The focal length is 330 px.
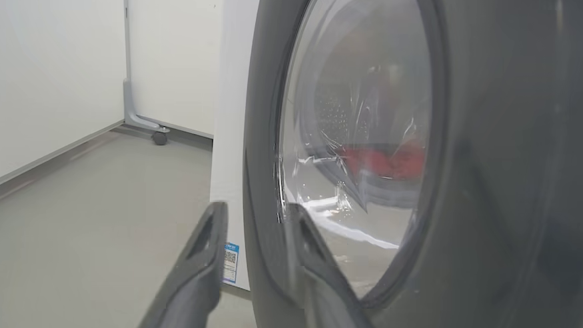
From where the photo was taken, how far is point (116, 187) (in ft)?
2.877

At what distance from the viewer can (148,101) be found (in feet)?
3.535

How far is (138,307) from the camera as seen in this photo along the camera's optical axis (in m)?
0.583

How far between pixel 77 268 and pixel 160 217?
22.3 centimetres

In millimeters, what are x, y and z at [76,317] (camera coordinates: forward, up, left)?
(539, -270, 375)

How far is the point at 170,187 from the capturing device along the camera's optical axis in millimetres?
923

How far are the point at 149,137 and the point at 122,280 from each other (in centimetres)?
64.5

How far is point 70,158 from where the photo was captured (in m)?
0.957

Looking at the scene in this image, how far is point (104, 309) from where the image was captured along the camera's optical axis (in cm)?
56.7

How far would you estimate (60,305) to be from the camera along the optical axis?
0.552 meters

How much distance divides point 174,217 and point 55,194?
326 millimetres

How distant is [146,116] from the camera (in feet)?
3.629

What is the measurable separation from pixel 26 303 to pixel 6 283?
0.073 metres

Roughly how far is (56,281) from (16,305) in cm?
7.5

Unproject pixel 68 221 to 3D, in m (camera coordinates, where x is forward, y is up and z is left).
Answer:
(0.729, -0.139, 0.528)

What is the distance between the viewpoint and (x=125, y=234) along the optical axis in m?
0.732

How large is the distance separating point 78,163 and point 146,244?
42.9cm

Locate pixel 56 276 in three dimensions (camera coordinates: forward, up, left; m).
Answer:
(0.599, -0.222, 0.460)
